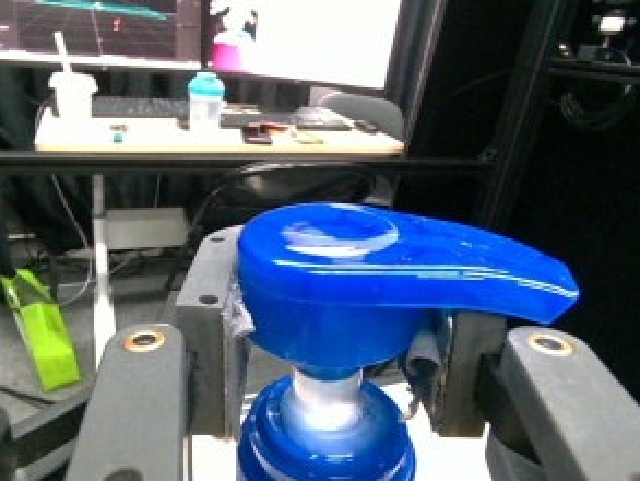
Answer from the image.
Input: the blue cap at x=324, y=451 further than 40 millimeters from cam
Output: yep
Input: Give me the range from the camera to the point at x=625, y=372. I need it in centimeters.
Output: Around 116.5 centimeters.
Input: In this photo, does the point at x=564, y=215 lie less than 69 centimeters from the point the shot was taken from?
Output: nope
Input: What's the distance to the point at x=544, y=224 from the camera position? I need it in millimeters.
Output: Looks like 1308 millimeters.
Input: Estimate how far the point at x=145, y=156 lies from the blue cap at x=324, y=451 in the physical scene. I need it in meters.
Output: roughly 0.962 meters
